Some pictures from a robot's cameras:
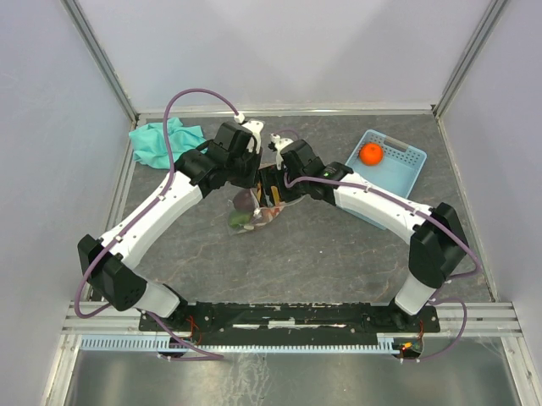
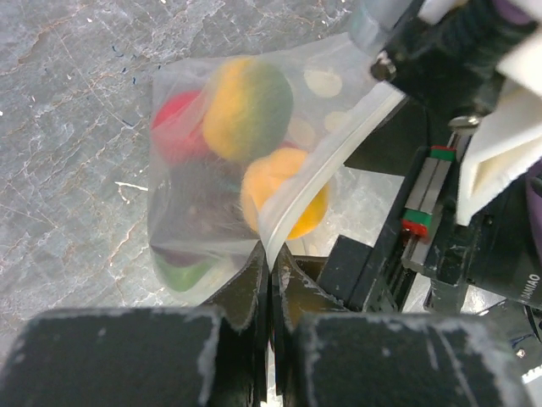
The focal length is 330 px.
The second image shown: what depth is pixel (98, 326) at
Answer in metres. About 0.033 m from the camera.
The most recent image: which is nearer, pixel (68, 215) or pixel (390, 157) Pixel (390, 157).
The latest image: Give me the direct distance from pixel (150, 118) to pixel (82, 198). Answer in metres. They're about 0.106 m apart.
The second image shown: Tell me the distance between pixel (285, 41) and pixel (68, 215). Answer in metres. The distance is about 0.288 m.
